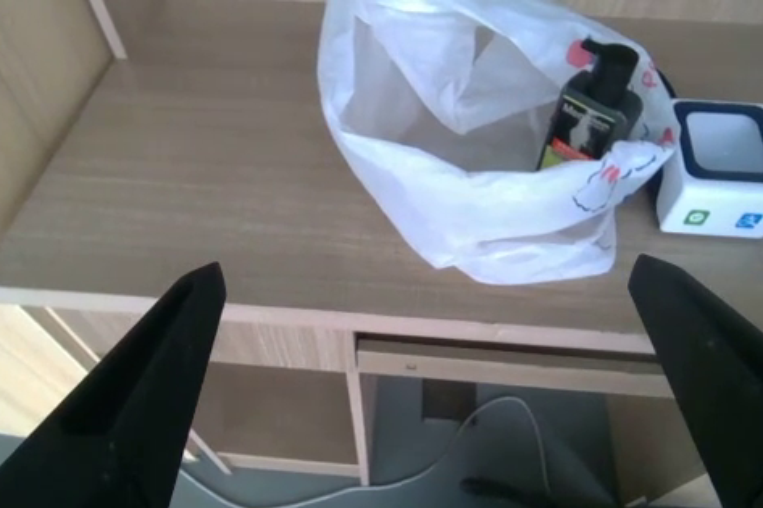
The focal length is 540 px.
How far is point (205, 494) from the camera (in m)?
1.039
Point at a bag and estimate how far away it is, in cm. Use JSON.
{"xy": [446, 71], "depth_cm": 51.8}
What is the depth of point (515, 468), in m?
1.060
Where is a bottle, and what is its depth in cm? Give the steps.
Location: (599, 105)
Edge pixels: (560, 100), (634, 124)
Size in the image = √((634 − 560)² + (124 − 100)²) = 78 px
Physical size ≈ 6.2 cm
Distance from the camera = focal length × physical size / size in the image = 540 × 6.2 / 78 = 42.9 cm
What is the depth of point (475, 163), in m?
0.523
